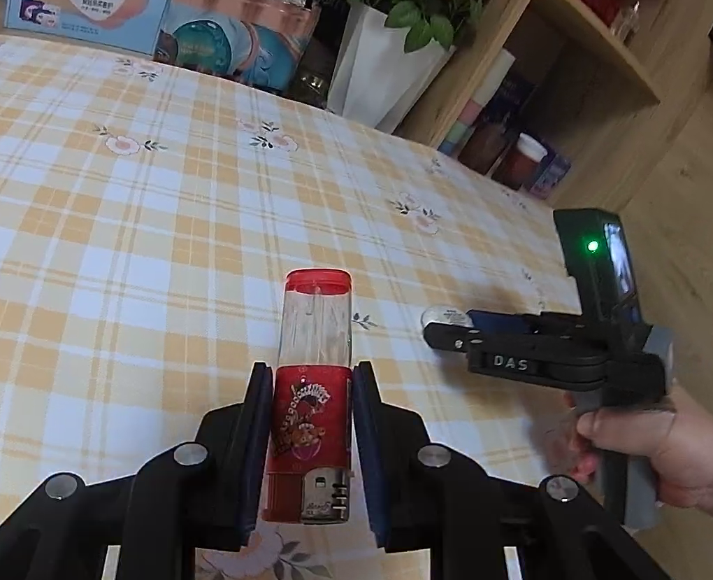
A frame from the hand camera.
The 3D distance between the checked tablecloth at (68, 217) and the spot at pixel (448, 170) comes to 535 mm.
The distance separating the spot at pixel (563, 371) and the spot at pixel (643, 122) is roughly 780 mm.
The checked tablecloth at (68, 217) appears at a camera distance of 232 mm.
The spot at pixel (589, 150) appears at a camera distance of 828 mm.
From the camera's viewpoint, the farther of the spot at pixel (563, 371) and the spot at pixel (420, 361) is the spot at pixel (420, 361).
Looking at the spot at pixel (448, 170) and the spot at pixel (636, 210), the camera sits closer to the spot at pixel (448, 170).
Looking at the spot at pixel (119, 210) and the spot at pixel (643, 122), the one further back is the spot at pixel (643, 122).
